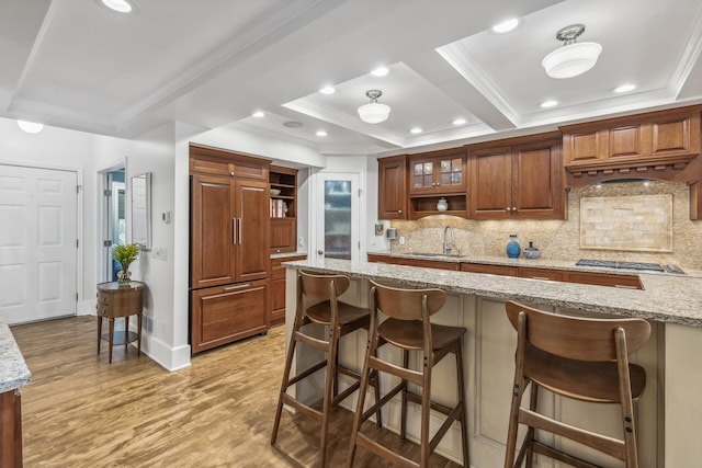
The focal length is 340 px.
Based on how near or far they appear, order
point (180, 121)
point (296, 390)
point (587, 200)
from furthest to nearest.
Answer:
point (587, 200) → point (180, 121) → point (296, 390)

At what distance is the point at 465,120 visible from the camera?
3.98 metres

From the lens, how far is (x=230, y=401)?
2.68m

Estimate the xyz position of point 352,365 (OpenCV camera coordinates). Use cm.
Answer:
(1, 97, 250)

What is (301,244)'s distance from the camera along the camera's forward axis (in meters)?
5.22

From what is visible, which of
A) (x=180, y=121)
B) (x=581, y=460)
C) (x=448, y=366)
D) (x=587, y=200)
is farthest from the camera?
(x=587, y=200)

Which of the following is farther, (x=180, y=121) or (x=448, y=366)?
(x=180, y=121)

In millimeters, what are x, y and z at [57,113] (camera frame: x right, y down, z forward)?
(-2780, -1143, 3234)

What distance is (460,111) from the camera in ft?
12.1

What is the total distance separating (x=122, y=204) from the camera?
5.33 metres

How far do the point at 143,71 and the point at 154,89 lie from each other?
0.30 m

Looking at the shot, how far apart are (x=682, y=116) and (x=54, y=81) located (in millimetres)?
5361

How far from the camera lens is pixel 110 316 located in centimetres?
342

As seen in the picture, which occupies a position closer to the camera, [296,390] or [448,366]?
[448,366]

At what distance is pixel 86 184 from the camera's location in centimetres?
502

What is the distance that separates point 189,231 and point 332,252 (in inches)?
86.0

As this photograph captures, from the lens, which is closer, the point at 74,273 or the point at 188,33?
the point at 188,33

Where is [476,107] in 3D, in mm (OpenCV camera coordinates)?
(1156, -1161, 3143)

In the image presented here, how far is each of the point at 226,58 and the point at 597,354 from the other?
97.5 inches

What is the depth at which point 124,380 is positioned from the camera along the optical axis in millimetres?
3035

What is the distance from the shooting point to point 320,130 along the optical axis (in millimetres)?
4105

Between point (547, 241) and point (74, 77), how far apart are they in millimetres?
4974

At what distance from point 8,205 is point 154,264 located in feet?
8.56
